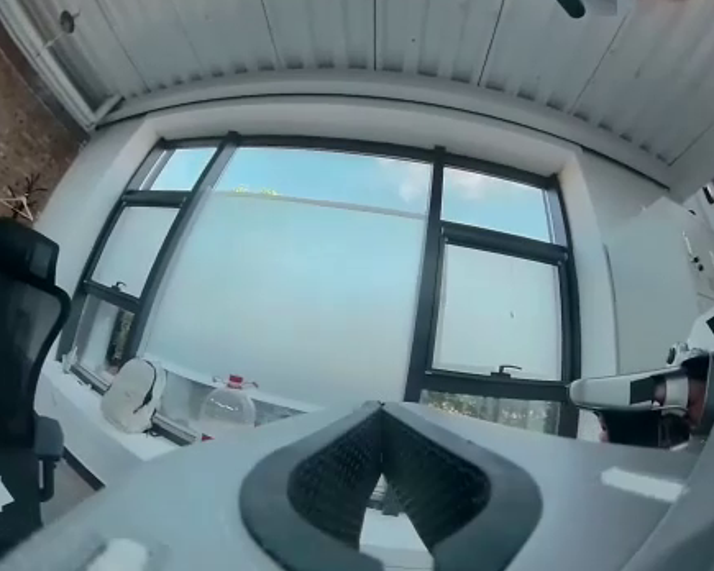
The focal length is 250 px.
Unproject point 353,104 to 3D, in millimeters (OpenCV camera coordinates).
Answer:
(-36, -1176, 1391)

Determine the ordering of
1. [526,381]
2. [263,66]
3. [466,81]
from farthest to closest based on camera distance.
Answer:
[263,66] → [466,81] → [526,381]

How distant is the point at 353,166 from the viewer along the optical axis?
1.612 m

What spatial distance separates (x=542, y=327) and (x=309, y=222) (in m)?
1.492

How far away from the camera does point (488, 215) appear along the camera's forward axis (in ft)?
4.626

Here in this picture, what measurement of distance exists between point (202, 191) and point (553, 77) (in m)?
2.521

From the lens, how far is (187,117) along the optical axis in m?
1.611

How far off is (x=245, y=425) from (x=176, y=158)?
229.5 cm

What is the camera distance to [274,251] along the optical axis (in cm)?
142.2

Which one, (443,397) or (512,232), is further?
(512,232)

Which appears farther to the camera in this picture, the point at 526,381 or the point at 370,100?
the point at 370,100

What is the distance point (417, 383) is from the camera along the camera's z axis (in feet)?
3.555

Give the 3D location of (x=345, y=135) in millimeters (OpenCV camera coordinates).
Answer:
(-95, -1095, 1640)

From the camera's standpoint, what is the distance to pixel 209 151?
71.52 inches

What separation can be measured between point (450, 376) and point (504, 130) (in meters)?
1.528

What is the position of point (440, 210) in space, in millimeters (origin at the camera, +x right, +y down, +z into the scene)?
(486, -439, 1361)

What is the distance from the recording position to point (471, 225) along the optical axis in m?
1.335

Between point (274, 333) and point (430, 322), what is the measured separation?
799 mm

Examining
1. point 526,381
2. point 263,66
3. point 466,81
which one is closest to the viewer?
point 526,381

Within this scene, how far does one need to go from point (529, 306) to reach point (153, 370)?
2117mm

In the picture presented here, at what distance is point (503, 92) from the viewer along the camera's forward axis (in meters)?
1.244

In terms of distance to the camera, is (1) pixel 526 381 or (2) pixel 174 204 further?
(2) pixel 174 204

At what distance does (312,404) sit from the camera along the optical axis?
44.51 inches
